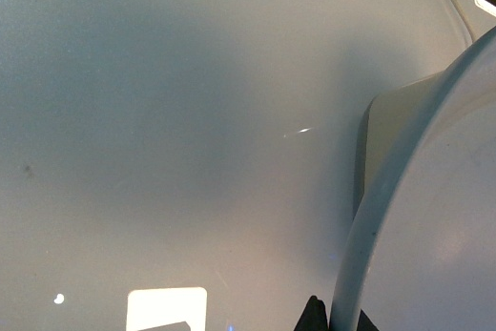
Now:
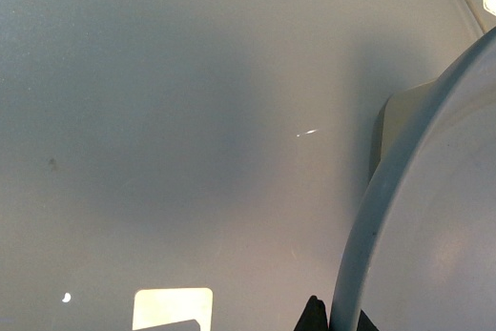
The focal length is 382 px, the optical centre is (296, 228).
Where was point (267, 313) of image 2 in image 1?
[259, 313]
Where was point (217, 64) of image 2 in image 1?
[204, 68]
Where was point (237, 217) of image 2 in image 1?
[228, 218]
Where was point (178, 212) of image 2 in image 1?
[168, 214]
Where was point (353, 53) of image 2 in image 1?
[340, 55]
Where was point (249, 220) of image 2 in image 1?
[239, 222]
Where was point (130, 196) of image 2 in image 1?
[119, 199]
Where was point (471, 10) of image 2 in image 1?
[456, 11]
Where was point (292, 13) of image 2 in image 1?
[278, 17]
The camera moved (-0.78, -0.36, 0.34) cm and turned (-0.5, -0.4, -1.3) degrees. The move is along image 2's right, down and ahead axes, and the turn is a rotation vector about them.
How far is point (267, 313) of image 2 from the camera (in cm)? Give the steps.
Match in image 1: (259, 313)
Lens distortion: small
With the camera's turn undone = (259, 313) rotated by (0.5, 0.4, 1.3) degrees = (260, 309)
Shift in x = 260 - 267 = -7 px, too small to triangulate
Depth ≈ 40.2 cm
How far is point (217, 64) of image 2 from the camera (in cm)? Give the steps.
Match in image 1: (204, 68)
Lens distortion: small
With the camera's turn undone = (204, 68) rotated by (0.5, 0.4, 1.3) degrees = (210, 62)
Shift in x = 210 - 217 = -7 px, too small to triangulate
Depth ≈ 37.3 cm
